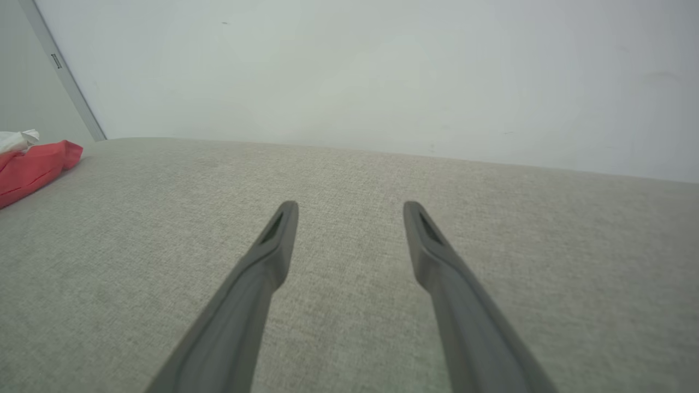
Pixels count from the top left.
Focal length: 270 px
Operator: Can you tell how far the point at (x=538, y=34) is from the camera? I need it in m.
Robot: 0.326 metres
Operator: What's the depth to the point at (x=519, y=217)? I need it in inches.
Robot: 7.1 inches
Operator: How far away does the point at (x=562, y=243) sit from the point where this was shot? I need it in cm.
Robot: 15.8 centimetres
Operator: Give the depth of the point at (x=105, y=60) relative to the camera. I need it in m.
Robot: 0.631 metres
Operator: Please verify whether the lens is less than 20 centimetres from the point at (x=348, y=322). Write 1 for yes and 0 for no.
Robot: 1
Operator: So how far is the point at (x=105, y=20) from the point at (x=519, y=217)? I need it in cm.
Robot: 87.6 centimetres
